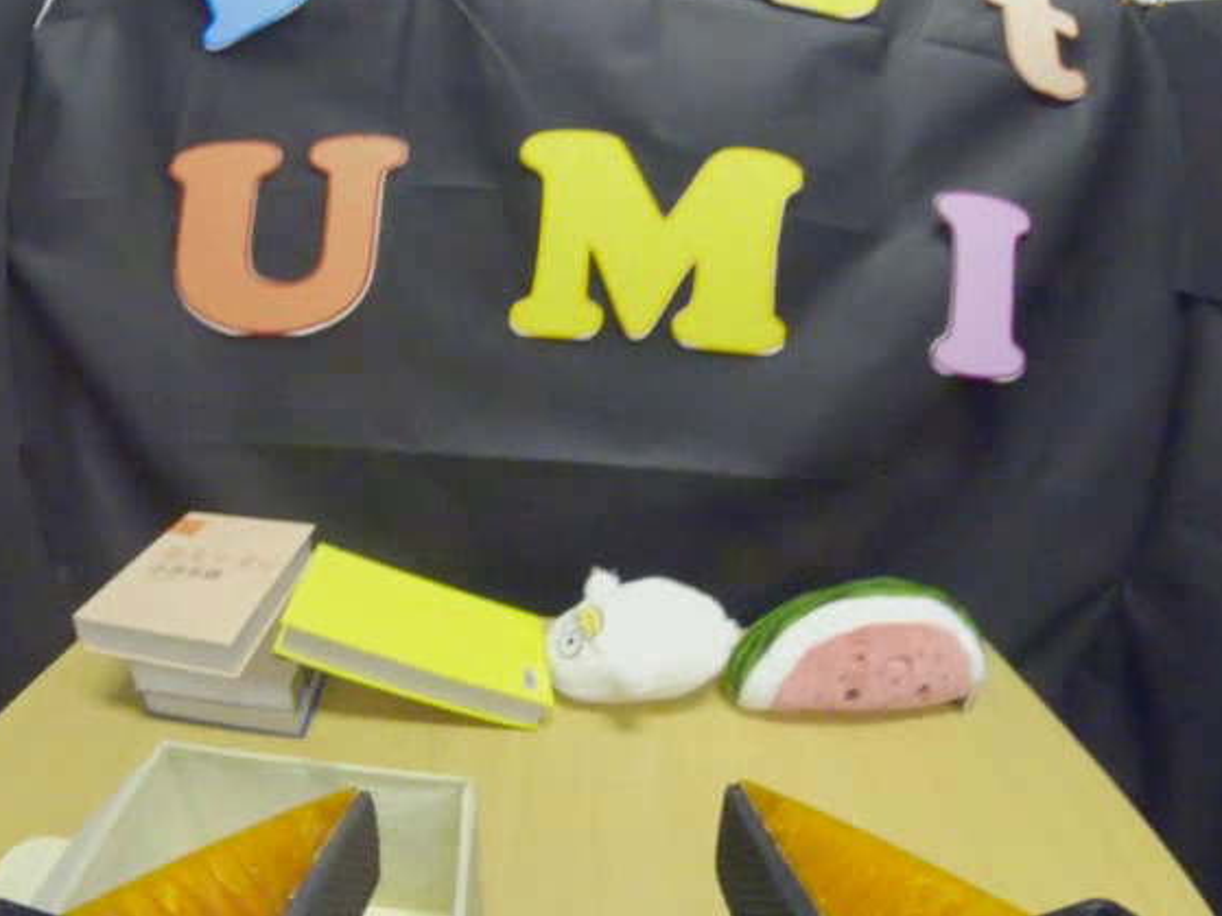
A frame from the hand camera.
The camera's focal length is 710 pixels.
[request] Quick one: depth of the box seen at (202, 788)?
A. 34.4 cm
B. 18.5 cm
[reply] A.
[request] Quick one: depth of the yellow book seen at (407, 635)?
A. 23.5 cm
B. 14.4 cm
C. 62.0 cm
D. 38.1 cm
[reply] C.
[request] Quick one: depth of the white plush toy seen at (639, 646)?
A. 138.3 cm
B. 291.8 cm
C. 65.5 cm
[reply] C.
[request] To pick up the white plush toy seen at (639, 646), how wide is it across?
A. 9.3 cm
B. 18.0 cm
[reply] B.
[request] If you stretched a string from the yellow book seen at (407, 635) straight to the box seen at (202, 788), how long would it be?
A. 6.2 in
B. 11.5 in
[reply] B.
